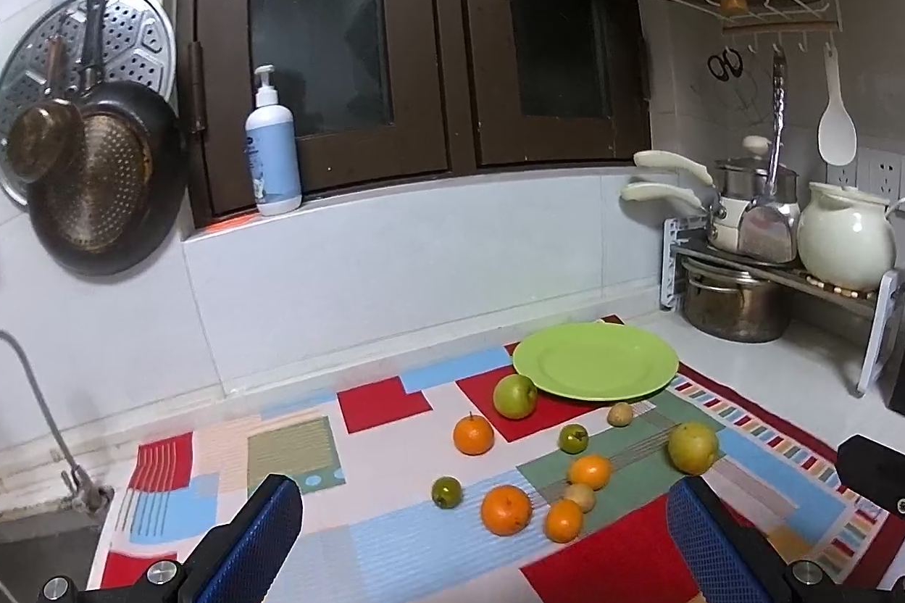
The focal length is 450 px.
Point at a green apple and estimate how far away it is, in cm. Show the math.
Pixel: (515, 394)
Edges: (493, 390), (536, 402)
Span in the image = sqrt((536 - 493)^2 + (402 - 390)^2) = 45 px
Actual span: about 4.8 cm
Depth = focal length * actual span / span in the image = 450 * 4.8 / 45 = 48.0 cm
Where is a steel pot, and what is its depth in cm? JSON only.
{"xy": [724, 302], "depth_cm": 60.8}
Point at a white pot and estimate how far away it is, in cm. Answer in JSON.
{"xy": [845, 230], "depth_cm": 40.6}
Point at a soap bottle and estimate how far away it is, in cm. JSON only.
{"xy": [269, 125], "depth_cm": 42.2}
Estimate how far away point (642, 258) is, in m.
0.73
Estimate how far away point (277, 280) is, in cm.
49.4
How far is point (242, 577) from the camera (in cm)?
7.3
